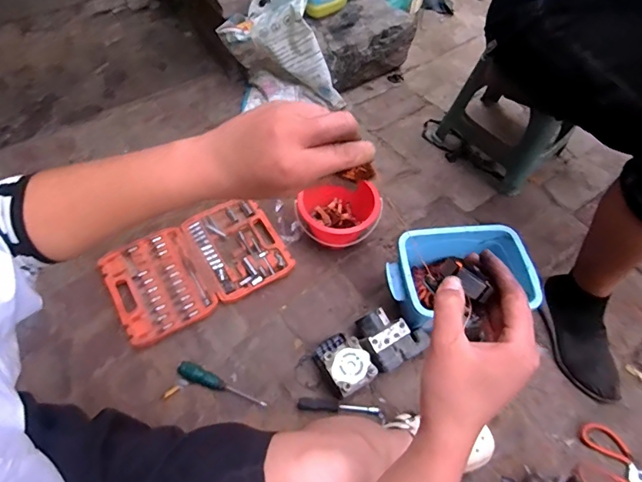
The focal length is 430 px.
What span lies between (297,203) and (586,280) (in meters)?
0.609

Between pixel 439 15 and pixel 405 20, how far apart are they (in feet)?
1.275

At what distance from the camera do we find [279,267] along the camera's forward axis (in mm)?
992

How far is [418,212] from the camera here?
1.105m

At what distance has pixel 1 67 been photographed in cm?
128.1

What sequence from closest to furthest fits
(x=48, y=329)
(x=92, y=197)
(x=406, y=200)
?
(x=92, y=197), (x=48, y=329), (x=406, y=200)

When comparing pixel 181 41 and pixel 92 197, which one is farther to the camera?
pixel 181 41

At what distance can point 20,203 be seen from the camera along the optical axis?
12.76 inches

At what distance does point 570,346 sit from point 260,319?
65.7 cm

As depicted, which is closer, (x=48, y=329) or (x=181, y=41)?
(x=48, y=329)

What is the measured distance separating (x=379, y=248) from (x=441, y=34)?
91.3cm

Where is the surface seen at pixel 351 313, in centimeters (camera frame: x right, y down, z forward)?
(6.9, 16.4, 97.0)

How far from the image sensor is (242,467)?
0.356m

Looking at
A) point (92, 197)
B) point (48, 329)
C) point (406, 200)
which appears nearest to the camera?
point (92, 197)

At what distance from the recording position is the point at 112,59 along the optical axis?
134.3 centimetres

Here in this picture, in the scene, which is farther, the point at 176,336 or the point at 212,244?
the point at 212,244

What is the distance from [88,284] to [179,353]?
27.1cm

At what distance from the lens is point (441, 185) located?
3.804ft

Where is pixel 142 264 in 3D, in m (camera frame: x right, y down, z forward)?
(-0.408, 0.054, 0.980)

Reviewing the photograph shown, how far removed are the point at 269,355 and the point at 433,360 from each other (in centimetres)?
65.8

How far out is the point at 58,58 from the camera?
1.351 metres

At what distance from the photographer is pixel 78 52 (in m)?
1.352

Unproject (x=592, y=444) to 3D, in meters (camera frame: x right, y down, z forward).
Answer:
(0.518, 0.389, 0.821)
